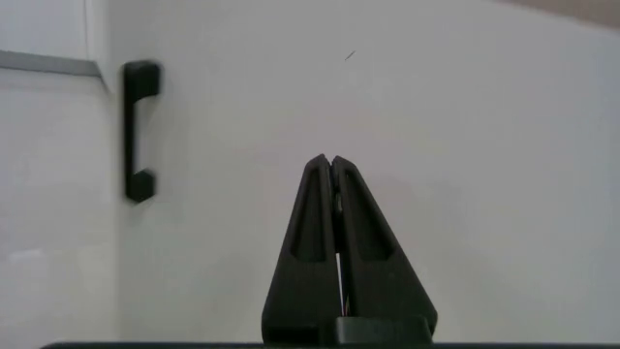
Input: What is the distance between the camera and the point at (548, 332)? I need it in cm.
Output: roughly 21.0 cm
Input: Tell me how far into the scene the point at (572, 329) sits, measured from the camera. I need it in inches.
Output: roughly 7.9 in
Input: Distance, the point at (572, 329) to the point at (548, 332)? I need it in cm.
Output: roughly 1.3 cm
